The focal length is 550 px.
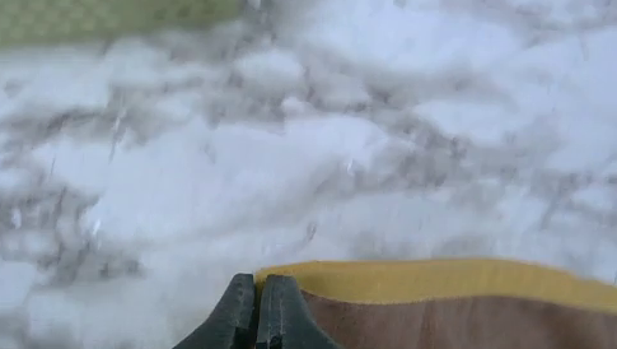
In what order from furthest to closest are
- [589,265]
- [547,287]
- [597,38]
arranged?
[597,38]
[589,265]
[547,287]

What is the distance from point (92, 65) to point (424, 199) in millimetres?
225

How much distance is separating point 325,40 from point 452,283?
0.167 meters

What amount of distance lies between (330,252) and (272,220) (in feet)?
0.129

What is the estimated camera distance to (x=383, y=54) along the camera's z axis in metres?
0.347

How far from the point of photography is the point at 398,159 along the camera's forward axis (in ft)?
1.098

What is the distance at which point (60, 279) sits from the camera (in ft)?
1.084

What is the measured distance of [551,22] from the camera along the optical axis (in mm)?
346

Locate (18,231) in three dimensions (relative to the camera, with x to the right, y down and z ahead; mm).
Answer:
(-182, 36, 337)

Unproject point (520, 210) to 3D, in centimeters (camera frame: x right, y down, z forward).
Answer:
(12.4, 2.2, 32.6)

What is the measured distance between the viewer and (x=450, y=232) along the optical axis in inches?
12.82

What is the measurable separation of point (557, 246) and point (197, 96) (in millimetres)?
234

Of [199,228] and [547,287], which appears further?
[199,228]

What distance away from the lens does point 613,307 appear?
0.909 ft

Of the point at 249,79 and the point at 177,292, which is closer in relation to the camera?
the point at 177,292

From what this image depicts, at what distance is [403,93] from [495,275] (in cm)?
12.2

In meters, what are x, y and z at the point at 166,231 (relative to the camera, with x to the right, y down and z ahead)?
(-0.087, 0.035, 0.333)

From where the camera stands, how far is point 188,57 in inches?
13.87

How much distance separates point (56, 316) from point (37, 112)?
13.0 cm

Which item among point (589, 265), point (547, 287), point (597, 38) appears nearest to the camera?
point (547, 287)

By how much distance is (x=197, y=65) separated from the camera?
0.351 meters

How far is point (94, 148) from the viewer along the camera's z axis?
1.130 ft

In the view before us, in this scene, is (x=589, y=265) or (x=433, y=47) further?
(x=433, y=47)
